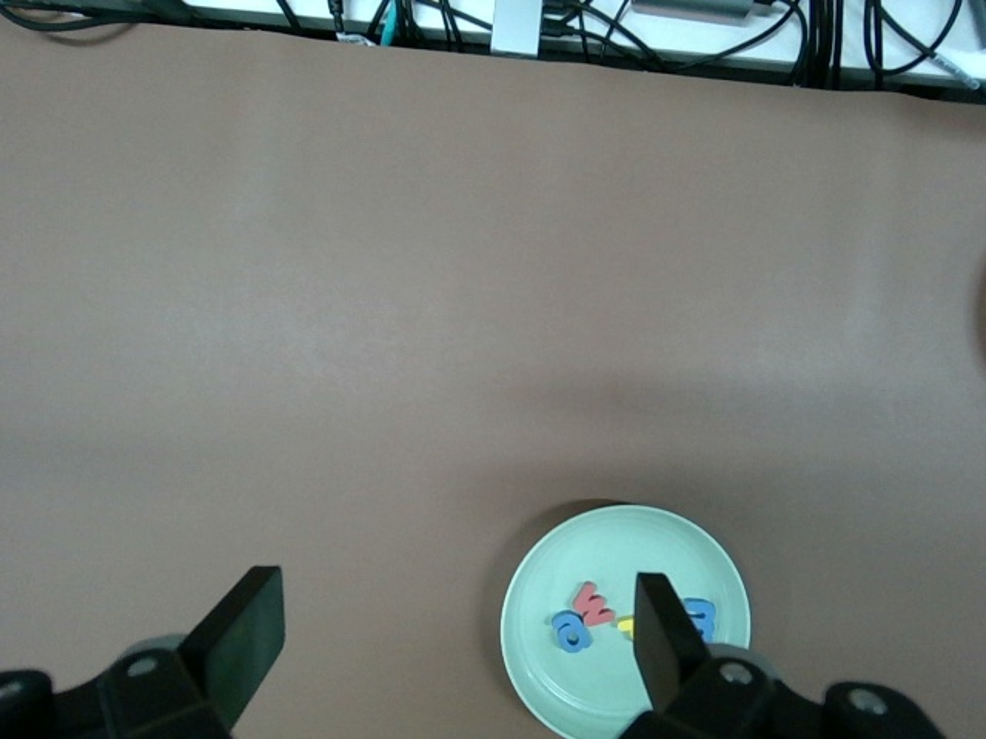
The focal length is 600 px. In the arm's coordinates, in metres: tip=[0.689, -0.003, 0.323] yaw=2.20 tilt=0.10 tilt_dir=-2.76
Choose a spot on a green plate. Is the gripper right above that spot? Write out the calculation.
Green plate: pixel (587, 693)
Spot straight below the gripper: (476, 456)
Offset right in the picture ≈ 0.088 m
Offset up in the picture ≈ -0.198 m
Picture right, in the arm's axes = (cos(yaw), sin(yaw)) = (cos(2.20), sin(2.20)) = (-0.589, 0.808)
Picture up, in the arm's axes = (-sin(yaw), cos(yaw)) = (-0.808, -0.589)
Move = offset right · picture right + offset up · picture up = 0.088 · (-0.589, 0.808) + (-0.198) · (-0.808, -0.589) = (0.108, 0.188) m
Target = tip + move = (0.689, -0.003) + (0.108, 0.188) = (0.797, 0.185) m
Length of the move = √(0.108² + 0.188²) = 0.217 m
Lined up (within 0.02 m)? 0.217 ≥ 0.02, so no
